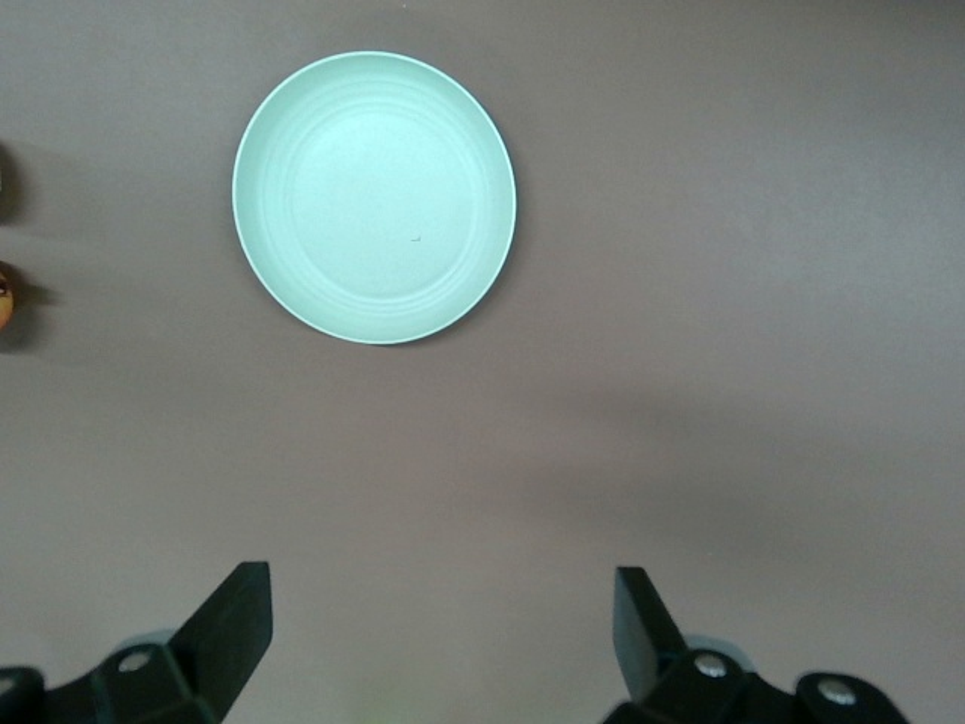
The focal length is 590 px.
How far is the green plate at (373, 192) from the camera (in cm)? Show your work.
Real size ≈ 22.7 cm
Edges: (373, 52), (373, 343)
Size in the image = 343 - 52 = 291 px
Distance from the camera = focal length · real size / size in the image = 590 · 22.7 / 291 = 46.0 cm
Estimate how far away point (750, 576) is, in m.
0.57
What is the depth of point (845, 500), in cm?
55.1
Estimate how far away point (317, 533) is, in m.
0.56
